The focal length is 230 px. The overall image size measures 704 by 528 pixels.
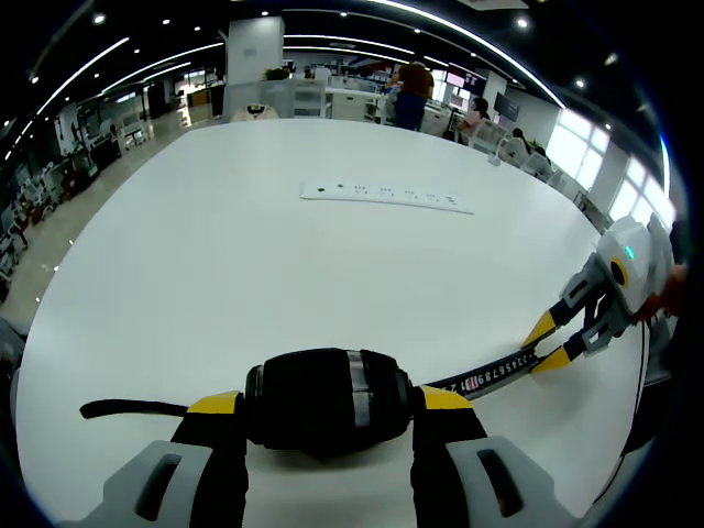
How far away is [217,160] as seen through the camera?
397 mm

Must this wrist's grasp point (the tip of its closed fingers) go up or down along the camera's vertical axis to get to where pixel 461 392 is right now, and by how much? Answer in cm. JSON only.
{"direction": "down", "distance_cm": 2.9}

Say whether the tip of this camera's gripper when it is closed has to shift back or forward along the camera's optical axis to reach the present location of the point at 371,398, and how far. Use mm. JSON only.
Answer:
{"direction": "back", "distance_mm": 36}

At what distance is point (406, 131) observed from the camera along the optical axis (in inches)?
28.85

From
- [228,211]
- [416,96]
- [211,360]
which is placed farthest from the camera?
[416,96]

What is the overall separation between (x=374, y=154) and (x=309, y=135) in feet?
0.636

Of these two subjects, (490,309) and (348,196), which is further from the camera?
(348,196)

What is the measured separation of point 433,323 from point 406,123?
2.897 metres

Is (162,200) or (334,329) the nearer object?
(334,329)

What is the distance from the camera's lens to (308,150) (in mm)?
450

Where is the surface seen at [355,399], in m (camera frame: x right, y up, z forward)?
(0.007, -0.044, 0.077)

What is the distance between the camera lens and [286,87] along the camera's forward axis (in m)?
1.016

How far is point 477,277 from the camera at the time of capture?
0.248 metres

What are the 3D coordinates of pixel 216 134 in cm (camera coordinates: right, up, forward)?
(-36.8, 43.7, 53.8)

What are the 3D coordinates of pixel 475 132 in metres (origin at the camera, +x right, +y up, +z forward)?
(1.597, 1.694, 1.952)

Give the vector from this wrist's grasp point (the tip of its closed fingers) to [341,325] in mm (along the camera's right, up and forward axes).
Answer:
(0, 20, 75)

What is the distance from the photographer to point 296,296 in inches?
8.07

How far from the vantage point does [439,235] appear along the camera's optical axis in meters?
0.291

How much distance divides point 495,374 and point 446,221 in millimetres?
237

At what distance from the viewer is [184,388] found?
13.6 centimetres

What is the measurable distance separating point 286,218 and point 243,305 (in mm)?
131

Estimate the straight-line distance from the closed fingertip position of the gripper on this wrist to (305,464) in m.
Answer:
0.069

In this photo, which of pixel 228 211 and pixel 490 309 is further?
pixel 228 211

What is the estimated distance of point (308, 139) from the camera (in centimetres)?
50.9

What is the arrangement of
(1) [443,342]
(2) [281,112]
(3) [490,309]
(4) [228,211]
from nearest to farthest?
(1) [443,342] < (3) [490,309] < (4) [228,211] < (2) [281,112]

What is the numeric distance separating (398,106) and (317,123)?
7.275 feet

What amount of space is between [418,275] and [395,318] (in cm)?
6.4
